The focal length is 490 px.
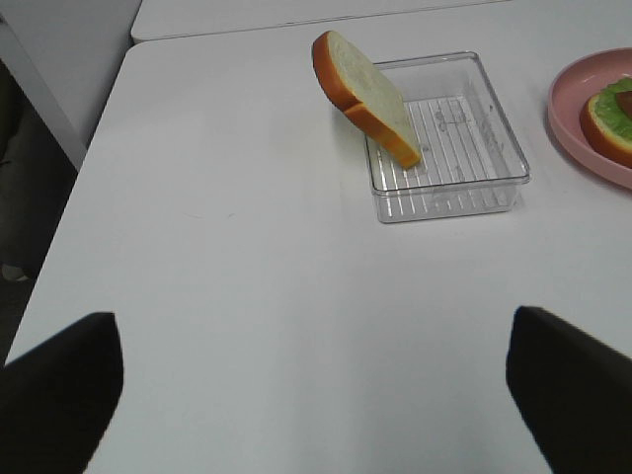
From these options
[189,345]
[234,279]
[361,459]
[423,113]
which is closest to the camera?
[361,459]

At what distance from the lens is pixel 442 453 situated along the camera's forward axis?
321 mm

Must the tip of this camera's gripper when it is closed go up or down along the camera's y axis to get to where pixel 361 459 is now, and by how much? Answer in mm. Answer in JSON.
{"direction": "down", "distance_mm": 129}

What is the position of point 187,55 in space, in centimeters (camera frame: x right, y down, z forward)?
(-17.2, -21.6, 66.3)

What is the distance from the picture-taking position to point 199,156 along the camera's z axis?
0.53 metres

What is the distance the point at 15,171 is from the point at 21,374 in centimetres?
66.9

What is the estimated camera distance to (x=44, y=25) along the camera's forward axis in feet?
1.70

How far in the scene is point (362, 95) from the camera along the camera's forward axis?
1.431ft

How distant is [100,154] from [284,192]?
0.733ft

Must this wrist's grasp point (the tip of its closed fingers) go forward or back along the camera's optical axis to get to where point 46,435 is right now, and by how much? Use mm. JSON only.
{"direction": "back", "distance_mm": 31}

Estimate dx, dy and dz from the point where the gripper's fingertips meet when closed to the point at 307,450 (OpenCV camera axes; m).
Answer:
(-0.004, 0.126, 0.209)

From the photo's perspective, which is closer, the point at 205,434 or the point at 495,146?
the point at 205,434

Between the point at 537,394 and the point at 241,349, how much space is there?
0.989 ft

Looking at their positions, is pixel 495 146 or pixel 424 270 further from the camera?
pixel 495 146

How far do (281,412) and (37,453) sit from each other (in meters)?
0.28

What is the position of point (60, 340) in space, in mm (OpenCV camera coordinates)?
(-51, 25, 100)

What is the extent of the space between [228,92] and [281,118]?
0.09 meters

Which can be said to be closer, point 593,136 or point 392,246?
point 392,246

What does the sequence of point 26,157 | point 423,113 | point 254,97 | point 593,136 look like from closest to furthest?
point 593,136 → point 423,113 → point 254,97 → point 26,157

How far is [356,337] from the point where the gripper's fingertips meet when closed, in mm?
268

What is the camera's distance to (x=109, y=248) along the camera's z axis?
461 mm

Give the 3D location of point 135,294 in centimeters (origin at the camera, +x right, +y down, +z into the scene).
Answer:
(-15.5, 6.9, 42.5)

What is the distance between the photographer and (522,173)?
0.41 m

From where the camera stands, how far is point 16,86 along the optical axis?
556mm

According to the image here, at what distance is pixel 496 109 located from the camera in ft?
1.53

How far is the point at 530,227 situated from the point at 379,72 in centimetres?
21.5

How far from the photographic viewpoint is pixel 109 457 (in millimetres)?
341
